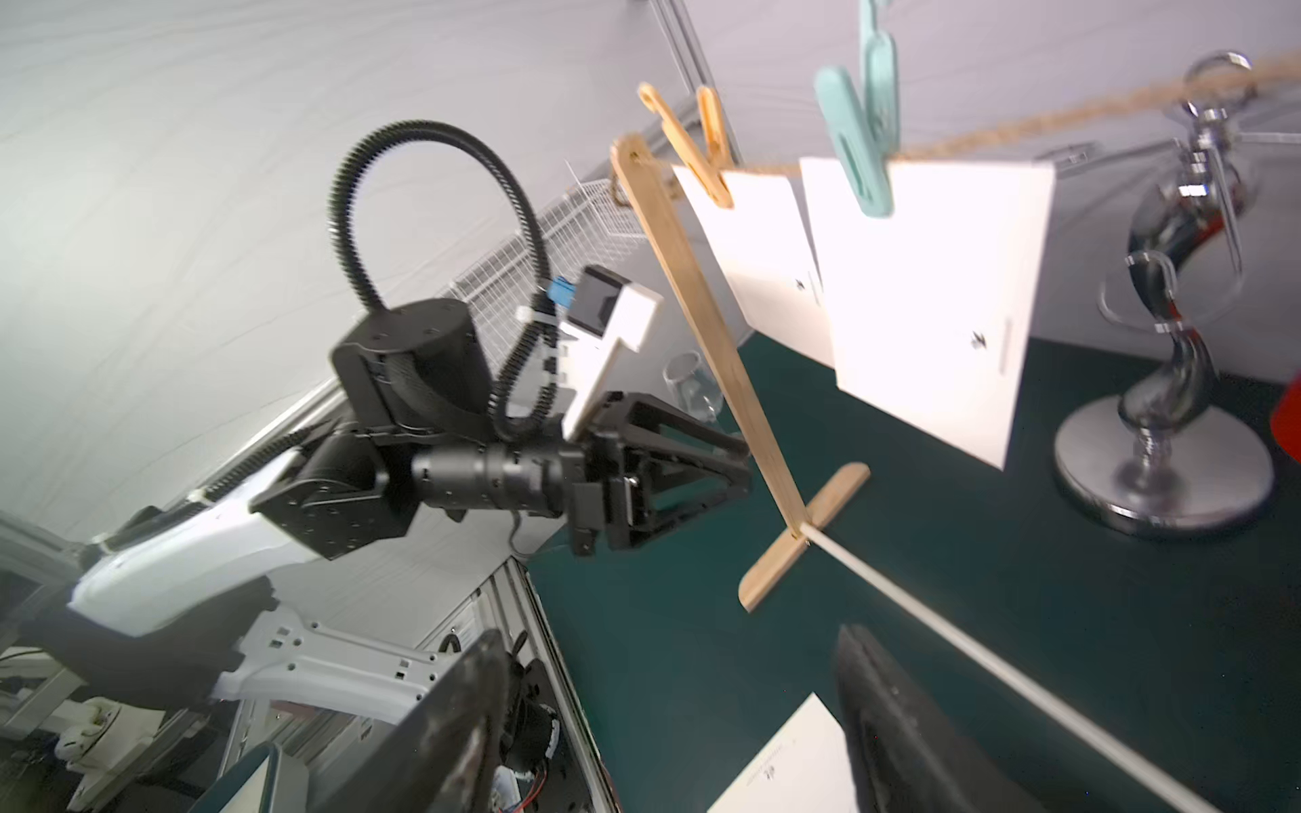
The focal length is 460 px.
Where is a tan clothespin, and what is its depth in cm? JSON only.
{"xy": [707, 167], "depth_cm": 26.2}
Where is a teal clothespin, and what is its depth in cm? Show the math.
Pixel: (860, 122)
Opposite edges: (821, 110), (898, 107)
Span in the image = √((898 - 821)² + (110 - 107)²) = 77 px
True span ≈ 2.8 cm
Depth = focal length × true span / span in the image = 460 × 2.8 / 77 = 16.7 cm
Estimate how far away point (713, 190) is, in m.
0.27
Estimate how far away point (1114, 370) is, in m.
0.54
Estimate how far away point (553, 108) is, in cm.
65.6
